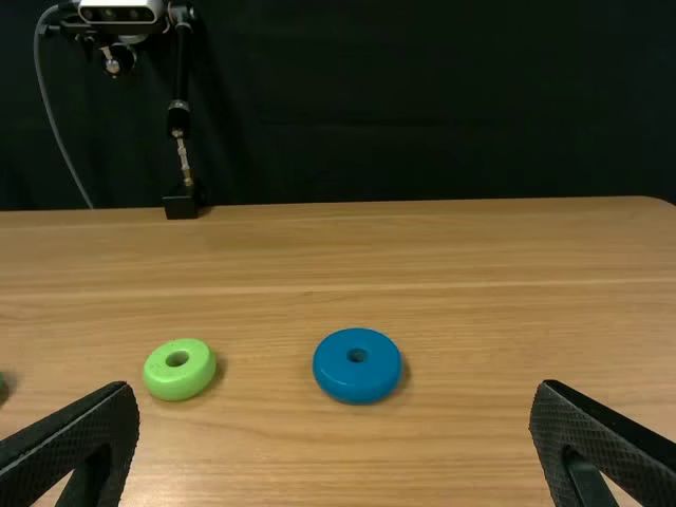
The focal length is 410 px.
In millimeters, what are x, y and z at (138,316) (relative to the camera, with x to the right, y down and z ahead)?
(-186, 59, 394)

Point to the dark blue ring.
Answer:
(340, 378)

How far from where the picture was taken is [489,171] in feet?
2.326

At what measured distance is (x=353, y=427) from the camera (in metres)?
0.278

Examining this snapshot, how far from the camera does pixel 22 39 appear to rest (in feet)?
2.056

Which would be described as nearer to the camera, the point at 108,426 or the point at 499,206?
the point at 108,426

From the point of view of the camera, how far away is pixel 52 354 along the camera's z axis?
35.1 cm

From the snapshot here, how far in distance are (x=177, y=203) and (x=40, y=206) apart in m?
0.374

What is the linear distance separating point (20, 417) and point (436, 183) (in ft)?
2.110

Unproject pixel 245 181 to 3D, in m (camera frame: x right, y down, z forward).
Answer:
(-0.155, -0.135, 0.742)

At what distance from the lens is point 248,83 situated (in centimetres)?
66.4

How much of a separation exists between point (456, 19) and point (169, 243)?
1.721 feet

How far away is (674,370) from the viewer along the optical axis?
31.3cm

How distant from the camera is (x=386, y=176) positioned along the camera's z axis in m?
0.723

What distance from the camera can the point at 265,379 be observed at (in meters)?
0.318

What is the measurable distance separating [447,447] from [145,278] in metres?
0.355

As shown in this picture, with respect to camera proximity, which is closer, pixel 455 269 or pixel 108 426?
pixel 108 426

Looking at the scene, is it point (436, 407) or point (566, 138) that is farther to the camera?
point (566, 138)
